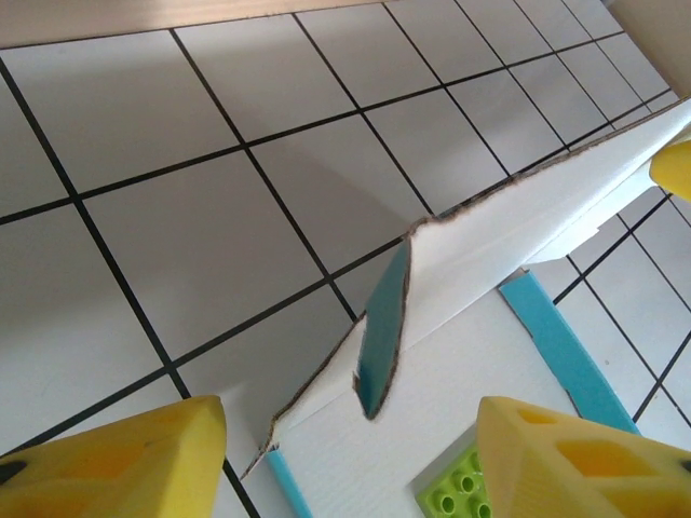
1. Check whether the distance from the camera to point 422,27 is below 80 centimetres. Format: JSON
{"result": true}
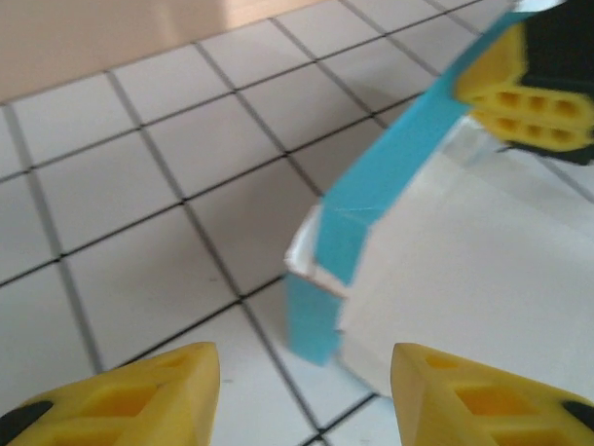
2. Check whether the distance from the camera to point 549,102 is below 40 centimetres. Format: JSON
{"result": true}
